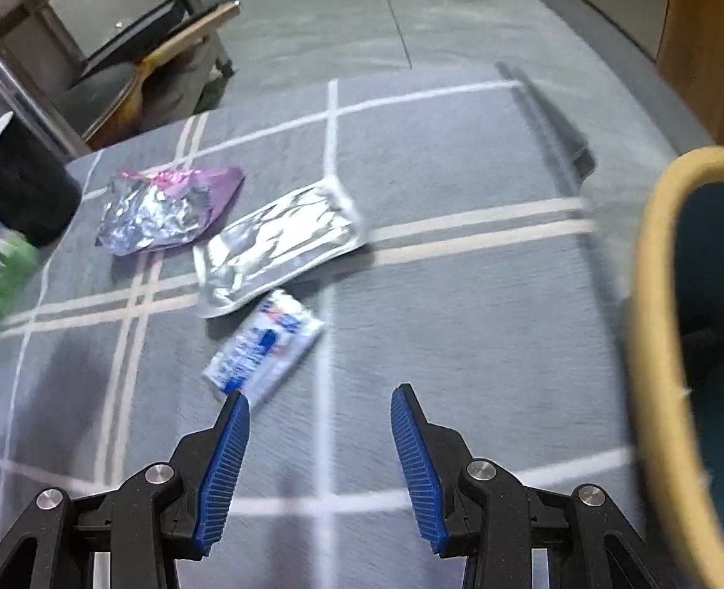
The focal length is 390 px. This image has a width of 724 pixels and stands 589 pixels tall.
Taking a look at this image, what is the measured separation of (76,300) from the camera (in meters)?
0.233

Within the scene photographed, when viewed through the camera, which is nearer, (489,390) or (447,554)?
(447,554)

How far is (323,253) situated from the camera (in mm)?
200

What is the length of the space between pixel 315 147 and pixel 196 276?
0.391 ft

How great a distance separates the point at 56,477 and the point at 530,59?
0.963 m

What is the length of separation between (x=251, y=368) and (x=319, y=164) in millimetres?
141

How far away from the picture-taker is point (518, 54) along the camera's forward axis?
26.34 inches

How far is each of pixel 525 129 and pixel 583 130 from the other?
44.9 centimetres

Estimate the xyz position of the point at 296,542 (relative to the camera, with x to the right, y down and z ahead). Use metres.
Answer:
(-0.026, 0.107, 0.140)

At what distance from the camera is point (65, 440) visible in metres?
0.180

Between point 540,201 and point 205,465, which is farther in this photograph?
point 540,201

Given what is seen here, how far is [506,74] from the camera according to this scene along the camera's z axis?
0.841ft

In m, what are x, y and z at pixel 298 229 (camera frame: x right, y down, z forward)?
(-0.035, -0.037, 0.215)

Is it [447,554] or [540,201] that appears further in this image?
[540,201]

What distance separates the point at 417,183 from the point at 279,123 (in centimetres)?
13.0

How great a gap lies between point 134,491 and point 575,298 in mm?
189

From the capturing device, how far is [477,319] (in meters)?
0.175

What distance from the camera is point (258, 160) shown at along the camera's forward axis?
10.21 inches

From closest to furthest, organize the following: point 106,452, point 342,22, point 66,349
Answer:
point 106,452, point 66,349, point 342,22

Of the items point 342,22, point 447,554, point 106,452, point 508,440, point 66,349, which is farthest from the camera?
point 342,22

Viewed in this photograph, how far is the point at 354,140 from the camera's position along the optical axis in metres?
0.249

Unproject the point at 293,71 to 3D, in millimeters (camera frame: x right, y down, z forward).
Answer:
(-141, -500, 754)

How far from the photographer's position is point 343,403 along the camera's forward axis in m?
0.169
